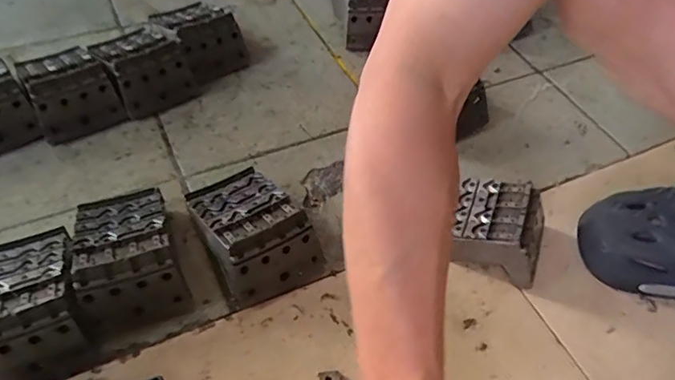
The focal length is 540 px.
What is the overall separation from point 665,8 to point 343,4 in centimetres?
60.0

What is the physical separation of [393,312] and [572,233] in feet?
1.150

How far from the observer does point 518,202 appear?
526mm

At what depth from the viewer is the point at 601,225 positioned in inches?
20.73

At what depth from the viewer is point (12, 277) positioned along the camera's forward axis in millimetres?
457

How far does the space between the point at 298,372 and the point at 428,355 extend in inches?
7.53

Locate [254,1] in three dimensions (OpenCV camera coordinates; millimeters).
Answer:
(-127, -290, 829)

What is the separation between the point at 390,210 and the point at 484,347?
9.50 inches

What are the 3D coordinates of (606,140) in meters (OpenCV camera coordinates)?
(0.339, -0.062, 0.676)

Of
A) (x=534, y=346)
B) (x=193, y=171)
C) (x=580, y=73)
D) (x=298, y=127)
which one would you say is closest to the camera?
(x=534, y=346)

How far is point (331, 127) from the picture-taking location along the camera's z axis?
2.191 ft

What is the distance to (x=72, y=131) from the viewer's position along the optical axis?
616 millimetres

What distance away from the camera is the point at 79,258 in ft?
1.506

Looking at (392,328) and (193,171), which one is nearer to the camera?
(392,328)

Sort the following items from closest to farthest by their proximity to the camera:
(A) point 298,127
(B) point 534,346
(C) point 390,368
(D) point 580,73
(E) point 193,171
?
(C) point 390,368 < (B) point 534,346 < (E) point 193,171 < (A) point 298,127 < (D) point 580,73

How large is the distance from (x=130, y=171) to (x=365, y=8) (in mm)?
382

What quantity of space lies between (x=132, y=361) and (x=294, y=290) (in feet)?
0.502

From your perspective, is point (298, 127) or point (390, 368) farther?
point (298, 127)

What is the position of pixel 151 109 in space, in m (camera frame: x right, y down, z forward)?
(-0.225, -0.097, 0.655)

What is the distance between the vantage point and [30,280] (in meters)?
0.454

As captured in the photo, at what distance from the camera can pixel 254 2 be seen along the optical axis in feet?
2.707

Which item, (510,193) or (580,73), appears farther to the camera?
(580,73)

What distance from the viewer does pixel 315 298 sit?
0.516 meters
